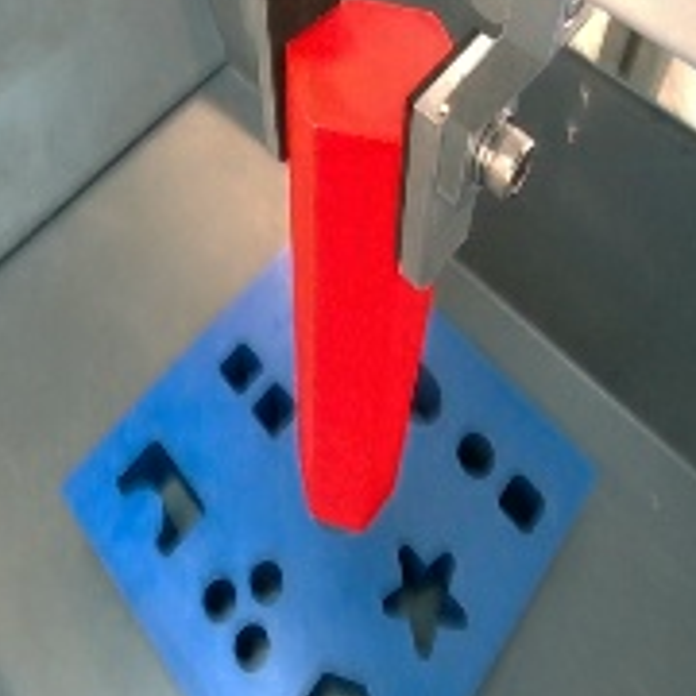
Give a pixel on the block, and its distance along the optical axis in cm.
[233, 589], 34.3 cm
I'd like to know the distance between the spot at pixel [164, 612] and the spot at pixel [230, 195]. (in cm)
26.7 cm
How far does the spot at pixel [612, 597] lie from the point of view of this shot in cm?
38.0 cm
